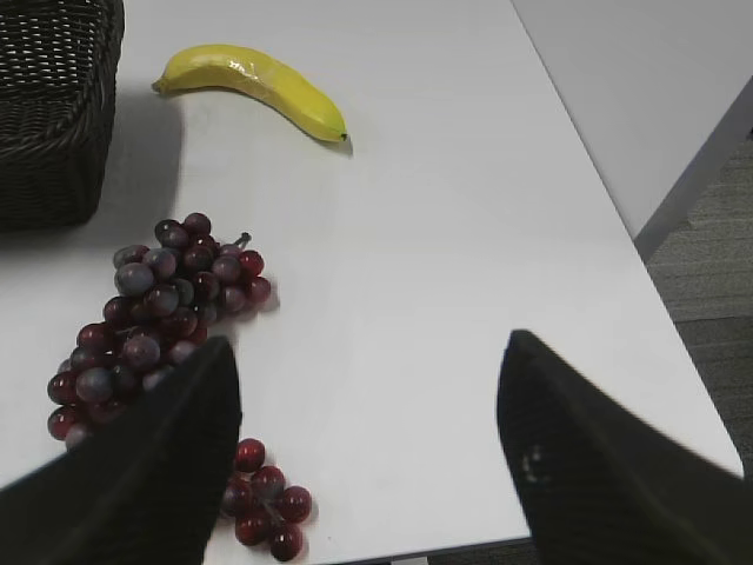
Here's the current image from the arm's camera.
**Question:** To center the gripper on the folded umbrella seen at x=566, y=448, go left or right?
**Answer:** The camera can't see the folded umbrella from here.

**Question:** Does the photo show a banana? Answer yes or no.
**Answer:** Yes

